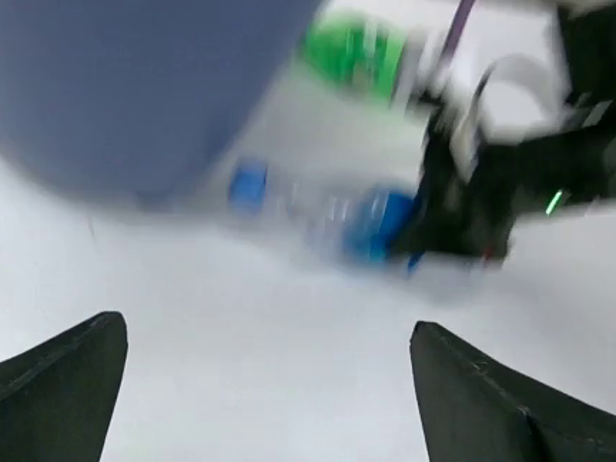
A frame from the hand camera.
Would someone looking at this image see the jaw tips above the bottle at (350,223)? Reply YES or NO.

NO

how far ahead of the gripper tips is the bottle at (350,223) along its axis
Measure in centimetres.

24.2 centimetres

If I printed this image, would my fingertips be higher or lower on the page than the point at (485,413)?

higher

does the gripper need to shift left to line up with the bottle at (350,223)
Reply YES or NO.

NO

